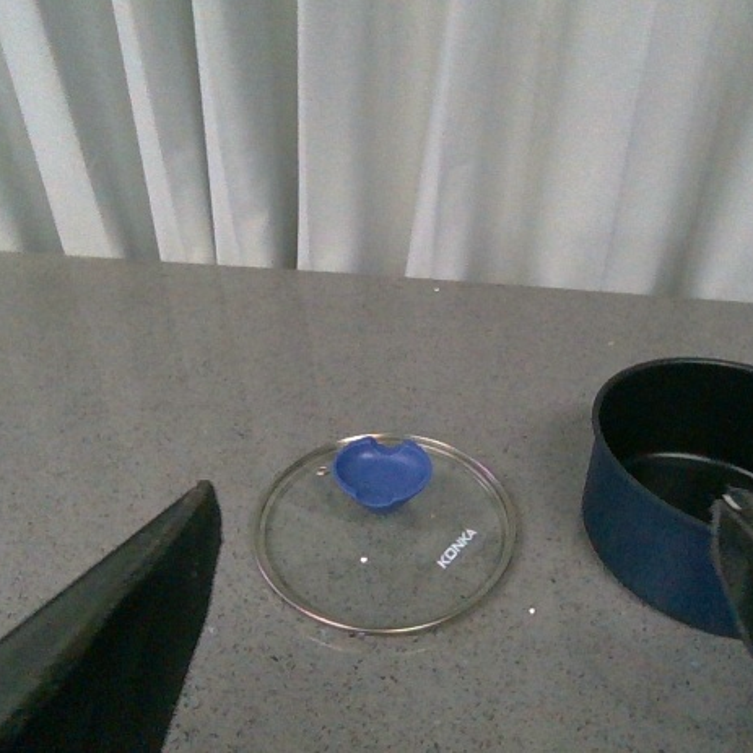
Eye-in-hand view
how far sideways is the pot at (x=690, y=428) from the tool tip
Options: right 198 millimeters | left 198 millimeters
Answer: right 198 millimeters
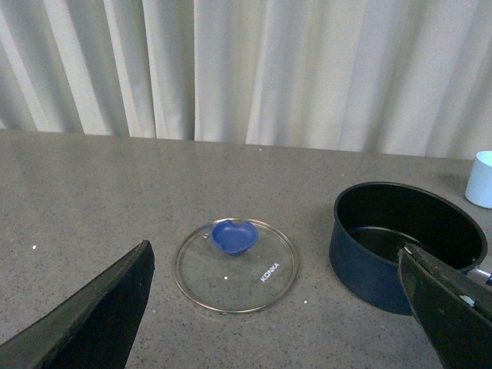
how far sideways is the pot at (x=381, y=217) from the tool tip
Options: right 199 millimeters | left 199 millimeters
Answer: right 199 millimeters
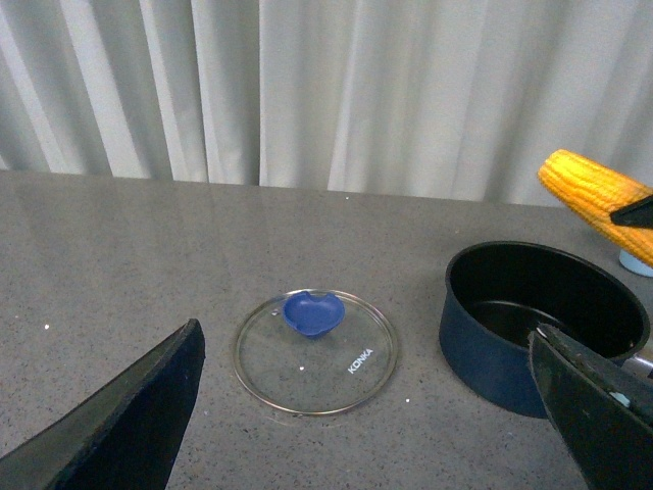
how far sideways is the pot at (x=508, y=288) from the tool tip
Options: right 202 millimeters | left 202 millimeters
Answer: right 202 millimeters
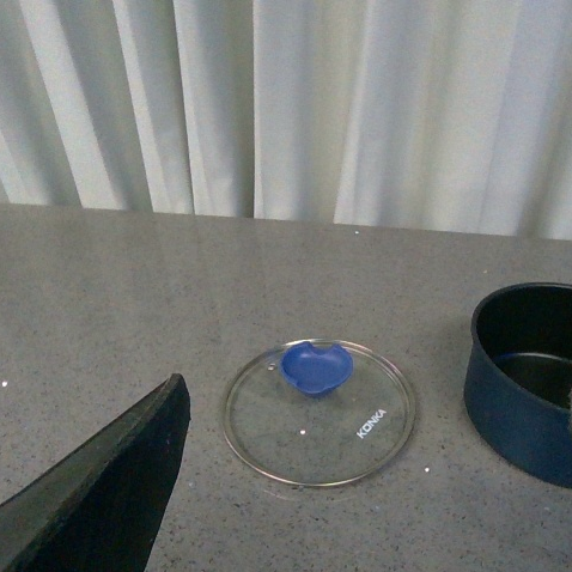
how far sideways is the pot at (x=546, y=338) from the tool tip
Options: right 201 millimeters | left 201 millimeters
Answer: right 201 millimeters
